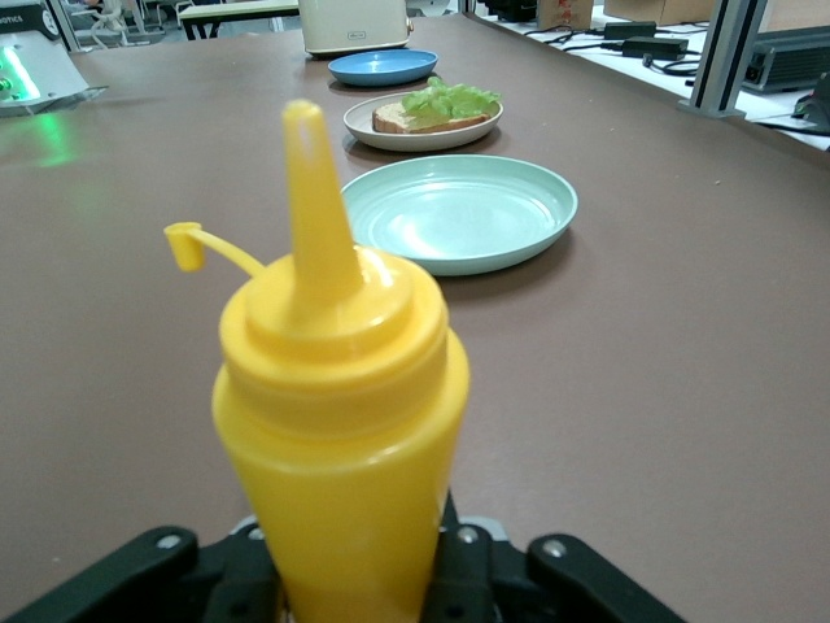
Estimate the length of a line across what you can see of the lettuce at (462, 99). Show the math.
Real size ≈ 10.5 cm
Edges: (408, 95), (494, 102)
Apparent size = sqrt((494 - 408)^2 + (102 - 95)^2) = 86 px
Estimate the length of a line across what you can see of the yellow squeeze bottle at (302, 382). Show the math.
Real size ≈ 3.7 cm
Edges: (214, 419), (446, 323)
Apparent size = sqrt((446 - 214)^2 + (419 - 323)^2) = 251 px
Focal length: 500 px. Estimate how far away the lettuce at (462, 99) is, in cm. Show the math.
Depth = focal length * real size / apparent size = 500 * 10.5 / 86 = 61.0 cm
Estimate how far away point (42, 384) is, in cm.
29.9
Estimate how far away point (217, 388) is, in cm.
7.6
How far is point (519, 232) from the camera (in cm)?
39.6
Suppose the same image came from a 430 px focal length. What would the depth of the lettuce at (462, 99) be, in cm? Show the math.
Depth = focal length * real size / apparent size = 430 * 10.5 / 86 = 52.5 cm
